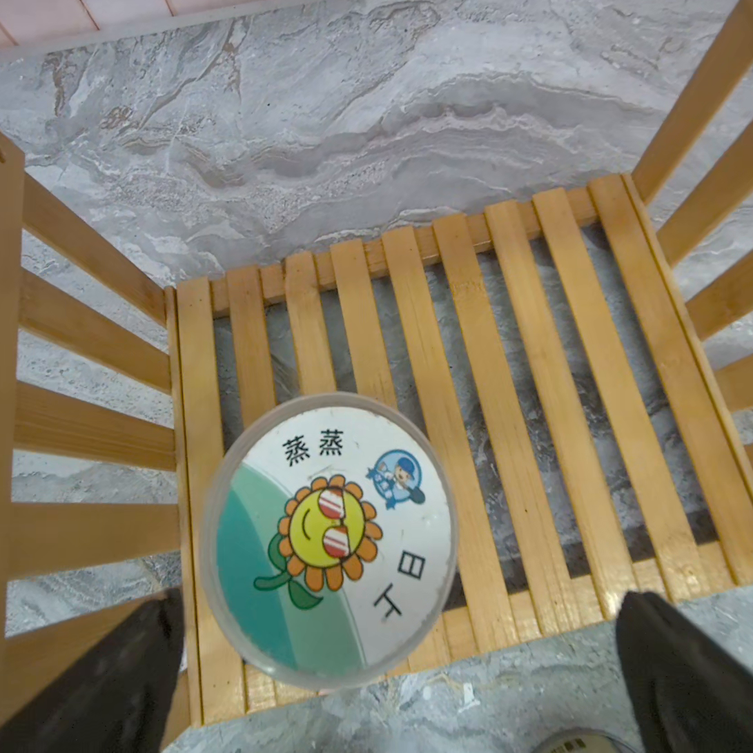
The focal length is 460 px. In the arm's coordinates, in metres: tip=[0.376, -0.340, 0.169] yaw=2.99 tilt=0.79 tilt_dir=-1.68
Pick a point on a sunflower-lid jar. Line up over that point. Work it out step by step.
Sunflower-lid jar: at (333, 542)
Going straight down, the gripper lands at: (407, 578)
Offset right in the picture: about -0.023 m
Offset up in the picture: about 0.009 m
Picture right, in the arm's axes = (cos(yaw), sin(yaw)) = (cos(2.99), sin(2.99)) = (-0.989, 0.151)
Picture up, in the arm's axes = (-sin(yaw), cos(yaw)) = (-0.151, -0.989)
Move = offset right * picture right + offset up * picture up = -0.023 * (-0.989, 0.151) + 0.009 * (-0.151, -0.989) = (0.021, -0.012) m
Target = tip + move = (0.376, -0.340) + (0.021, -0.012) = (0.397, -0.352) m
Length of the move = sqrt(0.021^2 + (-0.012)^2) = 0.024 m
Lined up already (within 0.02 m)? 0.024 >= 0.02, so no
